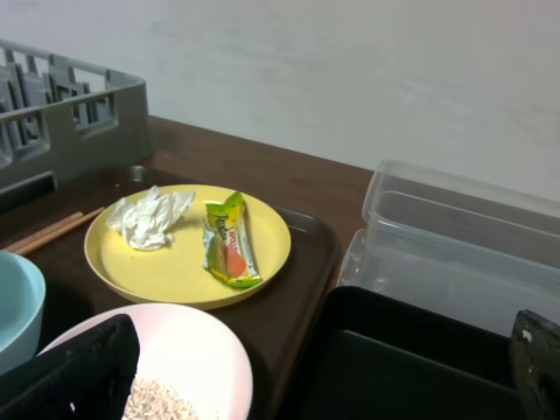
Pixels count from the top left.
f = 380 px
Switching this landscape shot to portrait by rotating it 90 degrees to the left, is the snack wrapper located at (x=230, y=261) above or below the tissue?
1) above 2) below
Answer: 1
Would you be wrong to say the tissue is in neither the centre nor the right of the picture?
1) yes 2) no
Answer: 2
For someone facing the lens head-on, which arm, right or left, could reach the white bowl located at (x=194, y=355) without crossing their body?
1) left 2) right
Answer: 2
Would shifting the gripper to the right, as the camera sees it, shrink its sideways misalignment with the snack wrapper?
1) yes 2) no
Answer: 2
